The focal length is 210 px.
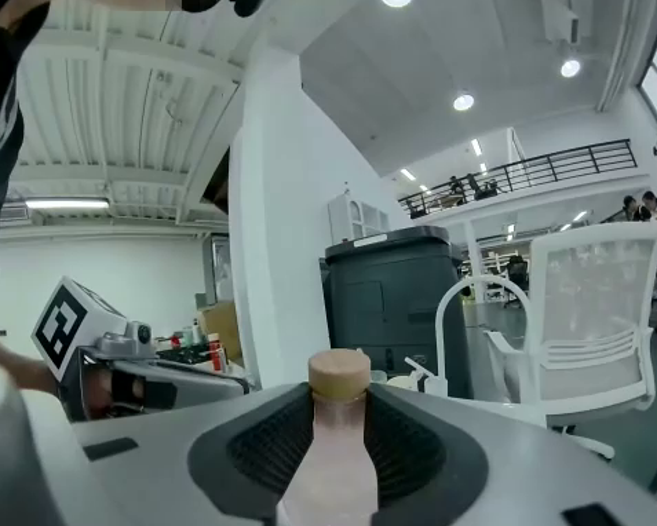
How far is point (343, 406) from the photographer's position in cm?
8.6

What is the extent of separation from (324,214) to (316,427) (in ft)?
7.647

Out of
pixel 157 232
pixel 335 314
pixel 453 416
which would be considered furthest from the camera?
pixel 157 232

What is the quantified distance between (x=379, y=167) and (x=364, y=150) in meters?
0.625

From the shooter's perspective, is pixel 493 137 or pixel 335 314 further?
pixel 493 137

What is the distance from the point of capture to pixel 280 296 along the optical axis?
28.55 inches

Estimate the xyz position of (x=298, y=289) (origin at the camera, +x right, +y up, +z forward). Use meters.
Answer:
(-0.116, -0.101, 0.783)

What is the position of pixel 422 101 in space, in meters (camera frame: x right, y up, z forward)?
(2.038, 3.765, 3.909)

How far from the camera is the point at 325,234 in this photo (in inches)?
90.40

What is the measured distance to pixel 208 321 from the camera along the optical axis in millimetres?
1497

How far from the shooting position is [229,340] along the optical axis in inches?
61.41

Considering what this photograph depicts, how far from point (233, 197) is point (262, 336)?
1378 millimetres

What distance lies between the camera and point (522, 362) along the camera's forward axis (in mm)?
406

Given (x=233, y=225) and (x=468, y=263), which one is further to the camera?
(x=468, y=263)

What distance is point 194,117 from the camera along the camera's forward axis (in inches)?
63.41

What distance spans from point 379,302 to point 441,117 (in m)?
5.719

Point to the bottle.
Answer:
(329, 470)

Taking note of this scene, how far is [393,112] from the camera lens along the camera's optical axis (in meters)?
4.319
